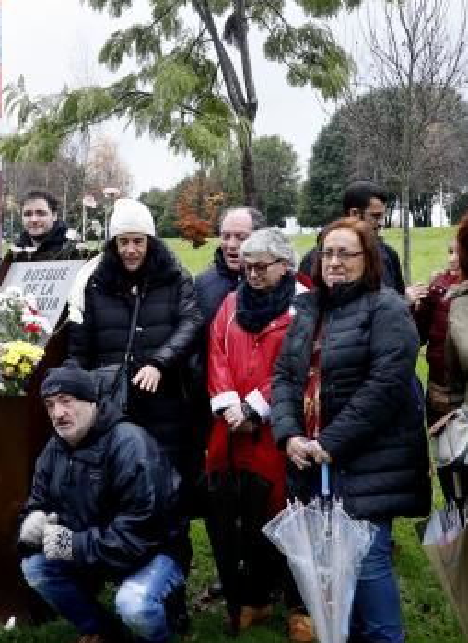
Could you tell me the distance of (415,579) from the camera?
573 centimetres

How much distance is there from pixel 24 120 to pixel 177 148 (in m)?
1.73

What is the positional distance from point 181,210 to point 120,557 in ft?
98.2

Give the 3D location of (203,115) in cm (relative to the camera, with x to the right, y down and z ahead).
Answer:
(-28, -189, 923)

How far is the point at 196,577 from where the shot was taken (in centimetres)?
574

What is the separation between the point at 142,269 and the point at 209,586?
1.88 m

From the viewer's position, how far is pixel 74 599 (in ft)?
14.4

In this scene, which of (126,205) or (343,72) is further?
(343,72)

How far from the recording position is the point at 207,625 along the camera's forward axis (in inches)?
196

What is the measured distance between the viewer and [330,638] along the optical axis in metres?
3.97

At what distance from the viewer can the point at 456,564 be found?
4099mm

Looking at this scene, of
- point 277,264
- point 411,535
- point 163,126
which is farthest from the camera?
point 163,126

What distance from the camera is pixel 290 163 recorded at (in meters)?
48.7

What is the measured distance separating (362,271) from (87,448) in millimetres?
1366

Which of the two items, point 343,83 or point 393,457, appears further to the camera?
point 343,83

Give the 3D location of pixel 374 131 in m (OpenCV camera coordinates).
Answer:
(2.12, -2.86, 15.33)

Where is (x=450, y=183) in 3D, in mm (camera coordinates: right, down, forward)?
(9138, -5822, 42962)

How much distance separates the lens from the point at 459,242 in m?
3.93

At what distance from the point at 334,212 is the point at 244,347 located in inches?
1413

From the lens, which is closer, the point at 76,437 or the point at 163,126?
the point at 76,437

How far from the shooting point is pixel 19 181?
32.1 m

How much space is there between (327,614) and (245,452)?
3.32ft

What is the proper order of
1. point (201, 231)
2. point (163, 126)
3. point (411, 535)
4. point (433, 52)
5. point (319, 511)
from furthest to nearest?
point (201, 231), point (433, 52), point (163, 126), point (411, 535), point (319, 511)
